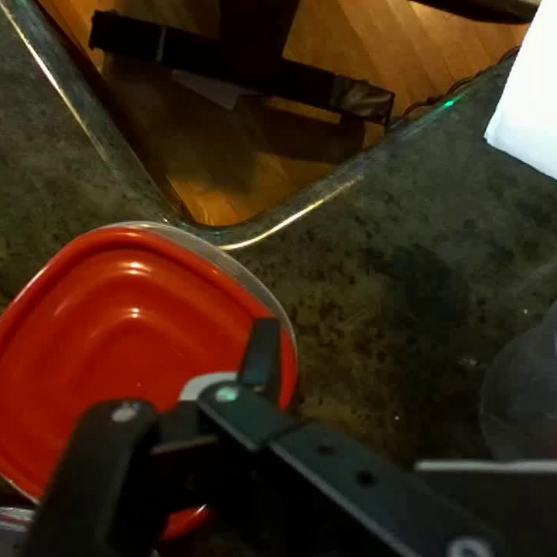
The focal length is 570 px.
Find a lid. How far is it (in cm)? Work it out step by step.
Position in the image: (128, 319)
Edges: (4, 475), (194, 253)
Span in pixels = sqrt((194 - 4)**2 + (475 - 253)**2) = 292 px
Actual span ~ 15.3 cm
Distance = focal length * actual span / span in pixels = 570 * 15.3 / 292 = 29.9 cm
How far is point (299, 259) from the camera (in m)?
0.414
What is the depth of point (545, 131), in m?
0.434
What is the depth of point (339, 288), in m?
0.420
